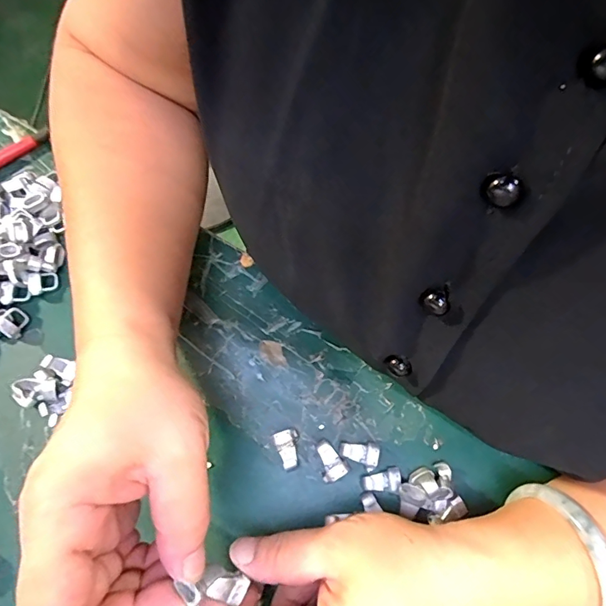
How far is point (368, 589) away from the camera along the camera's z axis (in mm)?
182

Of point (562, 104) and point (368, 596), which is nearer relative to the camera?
point (562, 104)

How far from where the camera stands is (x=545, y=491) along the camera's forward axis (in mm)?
210

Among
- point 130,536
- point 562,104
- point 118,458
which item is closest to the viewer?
point 562,104

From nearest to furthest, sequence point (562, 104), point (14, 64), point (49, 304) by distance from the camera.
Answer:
point (562, 104) → point (49, 304) → point (14, 64)

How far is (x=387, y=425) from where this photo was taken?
0.27 meters

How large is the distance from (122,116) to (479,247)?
21.5cm

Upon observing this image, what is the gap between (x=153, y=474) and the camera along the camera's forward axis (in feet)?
0.60

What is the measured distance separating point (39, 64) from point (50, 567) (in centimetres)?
164.7

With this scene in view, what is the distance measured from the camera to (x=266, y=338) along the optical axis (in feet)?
0.94

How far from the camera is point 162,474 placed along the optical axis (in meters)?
0.18

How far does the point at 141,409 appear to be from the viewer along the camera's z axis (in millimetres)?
186

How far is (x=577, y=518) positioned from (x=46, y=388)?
289 millimetres

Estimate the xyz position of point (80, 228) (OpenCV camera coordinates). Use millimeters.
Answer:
(-114, -39, 240)

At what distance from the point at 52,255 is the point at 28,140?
9.5 centimetres

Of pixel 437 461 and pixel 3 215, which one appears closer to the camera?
pixel 437 461

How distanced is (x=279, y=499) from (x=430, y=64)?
0.23 meters

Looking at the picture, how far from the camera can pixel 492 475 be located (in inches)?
10.03

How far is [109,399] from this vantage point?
187mm

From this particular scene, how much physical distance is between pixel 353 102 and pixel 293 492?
211 mm

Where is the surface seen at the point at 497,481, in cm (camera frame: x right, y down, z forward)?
(11.7, 10.7, 25.3)

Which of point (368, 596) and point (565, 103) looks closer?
point (565, 103)

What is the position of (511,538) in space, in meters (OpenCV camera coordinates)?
(0.097, 0.108, 0.194)
